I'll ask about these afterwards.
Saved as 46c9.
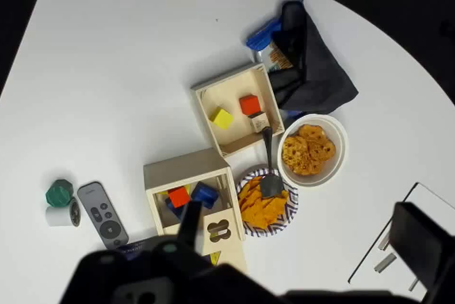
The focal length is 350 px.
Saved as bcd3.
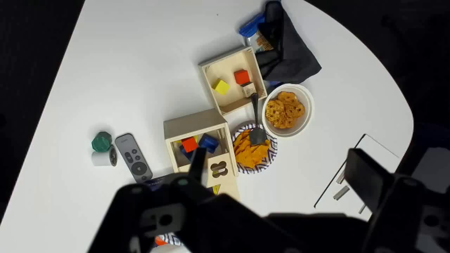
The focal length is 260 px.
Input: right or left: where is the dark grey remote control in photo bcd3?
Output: left
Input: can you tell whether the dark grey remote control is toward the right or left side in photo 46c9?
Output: left
